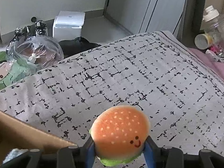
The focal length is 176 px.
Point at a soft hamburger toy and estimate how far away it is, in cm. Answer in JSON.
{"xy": [119, 134], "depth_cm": 12.9}
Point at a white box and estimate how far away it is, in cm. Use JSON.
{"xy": [68, 24], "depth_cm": 103.5}
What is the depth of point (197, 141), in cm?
31.0
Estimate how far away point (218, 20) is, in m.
0.53
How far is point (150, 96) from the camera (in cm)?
35.3
